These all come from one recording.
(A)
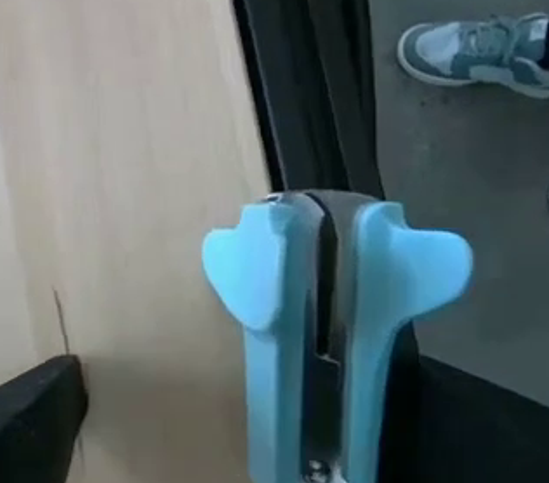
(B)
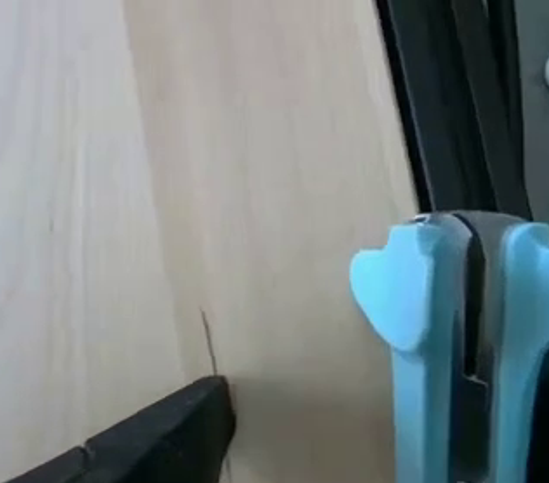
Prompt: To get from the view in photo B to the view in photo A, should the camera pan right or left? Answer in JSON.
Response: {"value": "right"}

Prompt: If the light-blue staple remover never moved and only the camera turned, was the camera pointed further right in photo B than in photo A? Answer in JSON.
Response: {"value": "no"}

